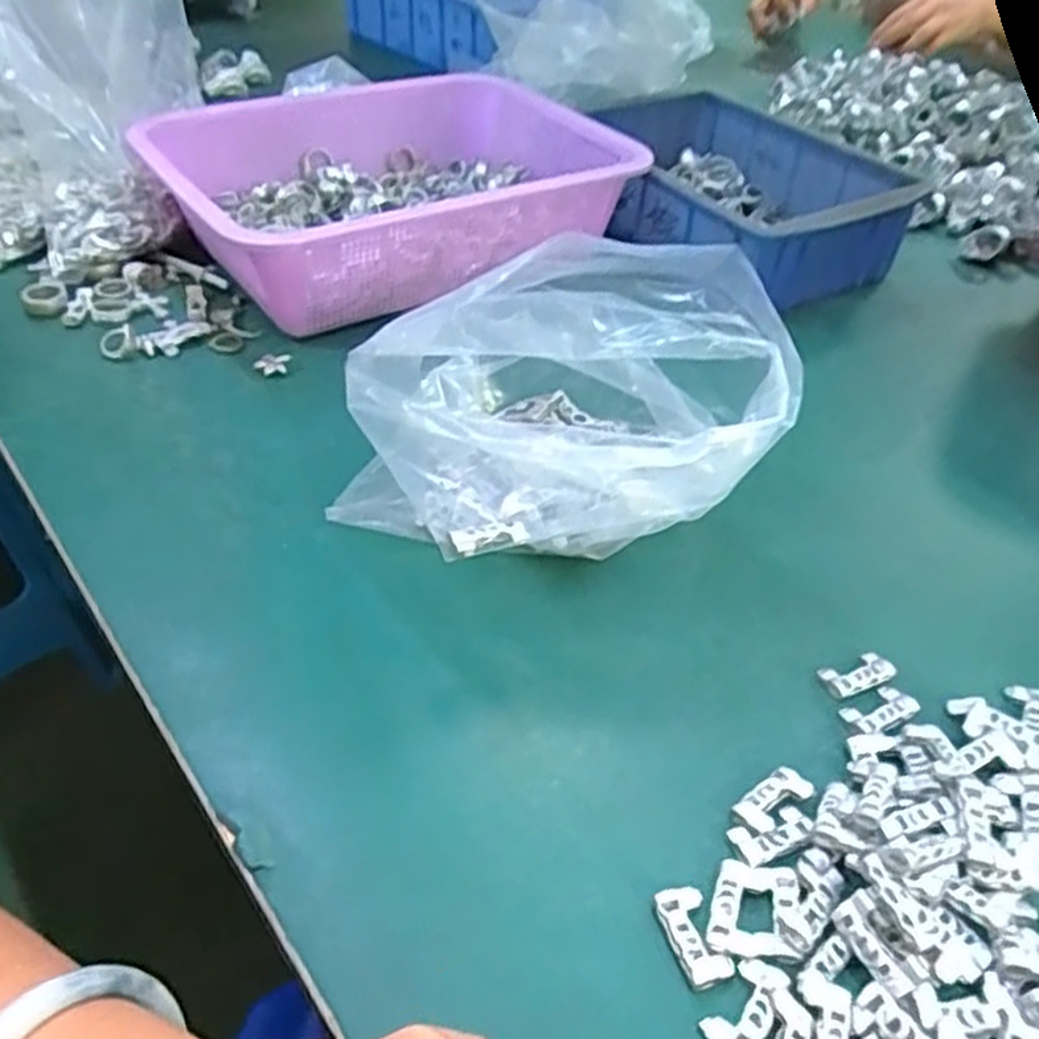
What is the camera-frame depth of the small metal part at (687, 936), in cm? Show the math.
Opposite edges: (668, 888), (713, 986)
True span parallel to the image plane ≈ 3.5 cm
Apparent span = √((713 - 668)² + (986 - 888)²) = 108 px
Focal length ≈ 890 px
Depth = focal length · true span / apparent span = 890 · 3.5 / 108 = 28.8 cm
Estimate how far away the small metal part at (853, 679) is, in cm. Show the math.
Opposite edges: (825, 687), (892, 663)
True span parallel to the image plane ≈ 3.0 cm
Apparent span = √((892 - 825)² + (687 - 663)²) = 71 px
Depth = focal length · true span / apparent span = 890 · 3.0 / 71 = 37.6 cm
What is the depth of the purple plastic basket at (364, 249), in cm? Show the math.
Opposite edges: (189, 227), (653, 160)
True span parallel to the image plane ≈ 33.4 cm
Apparent span = √((653 - 189)² + (227 - 160)²) = 469 px
Depth = focal length · true span / apparent span = 890 · 33.4 / 469 = 63.4 cm
